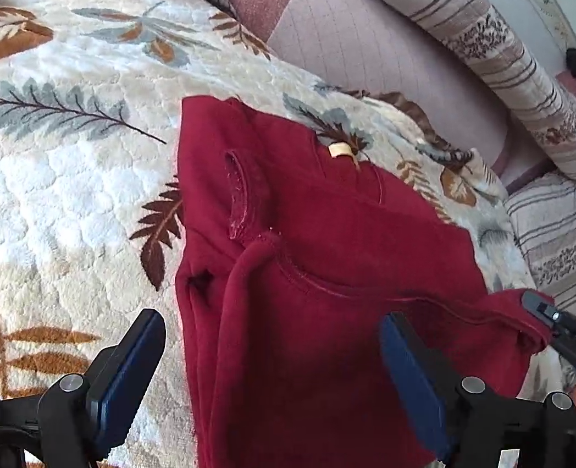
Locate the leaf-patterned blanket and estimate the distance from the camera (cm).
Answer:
[0,159], 15.4 cm

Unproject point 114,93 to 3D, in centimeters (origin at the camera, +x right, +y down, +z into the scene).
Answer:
(-14.3, -11.8, 23.9)

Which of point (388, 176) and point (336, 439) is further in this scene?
point (388, 176)

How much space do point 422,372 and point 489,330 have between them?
22.5 cm

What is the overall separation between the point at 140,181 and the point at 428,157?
0.548 metres

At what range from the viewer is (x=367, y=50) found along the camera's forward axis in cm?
51.7

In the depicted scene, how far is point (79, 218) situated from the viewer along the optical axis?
0.174m

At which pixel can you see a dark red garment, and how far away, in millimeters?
(320,257), 253 millimeters

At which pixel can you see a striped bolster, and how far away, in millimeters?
(473, 32), 425 millimeters

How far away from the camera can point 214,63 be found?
1.174 ft

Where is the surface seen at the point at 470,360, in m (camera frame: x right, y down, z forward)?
(0.150, 0.102, 0.235)

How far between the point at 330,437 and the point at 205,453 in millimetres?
68

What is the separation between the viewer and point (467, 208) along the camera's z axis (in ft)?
1.943

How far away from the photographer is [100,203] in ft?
0.617

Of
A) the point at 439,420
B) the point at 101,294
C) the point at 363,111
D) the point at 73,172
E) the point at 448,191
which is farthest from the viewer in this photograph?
the point at 448,191

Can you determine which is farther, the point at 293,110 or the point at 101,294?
the point at 293,110

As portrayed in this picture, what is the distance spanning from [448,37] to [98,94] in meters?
0.546

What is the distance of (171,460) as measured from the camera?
0.132 meters

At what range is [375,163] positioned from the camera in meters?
0.439

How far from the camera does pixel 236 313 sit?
162 mm
